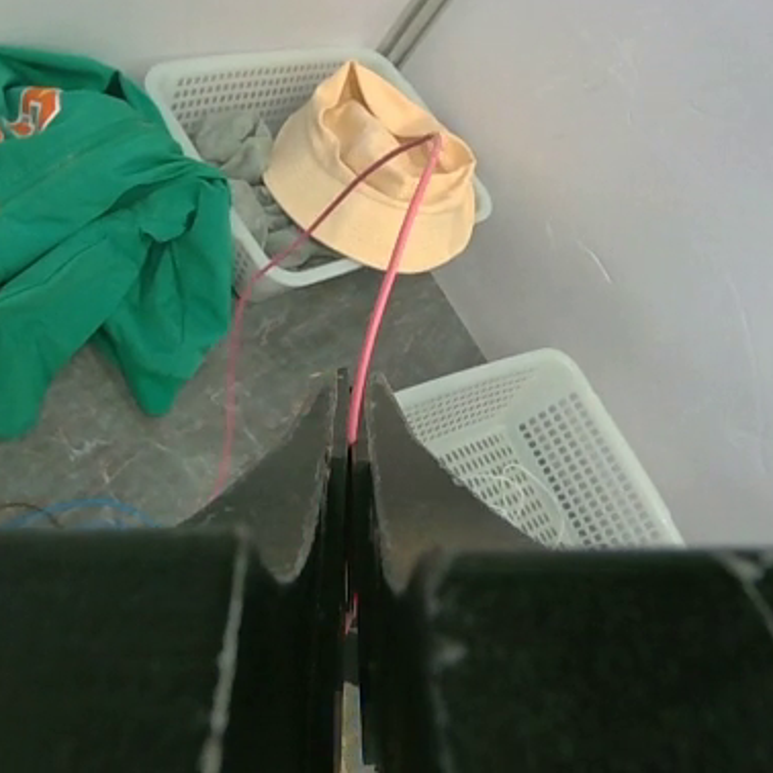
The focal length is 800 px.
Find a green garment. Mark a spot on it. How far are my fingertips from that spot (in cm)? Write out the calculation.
Where the fingertips would meet: pixel (352, 385), depth ≈ 14.9 cm
Green garment: pixel (37, 199), depth ≈ 59.1 cm
Forward = object depth − fingertip depth = 59.1 − 14.9 = 44.2 cm
Right of the fingertips ≈ -23.8 cm
Down from the fingertips ≈ -8.2 cm
Straight-line distance = √(forward² + right² + down²) = √(44.2² + (-23.8)² + (-8.2)²) = 50.9 cm
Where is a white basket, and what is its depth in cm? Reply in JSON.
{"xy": [193, 88], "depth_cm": 80.5}
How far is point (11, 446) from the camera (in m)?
0.61
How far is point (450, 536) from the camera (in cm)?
3.4
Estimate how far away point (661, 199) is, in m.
0.80
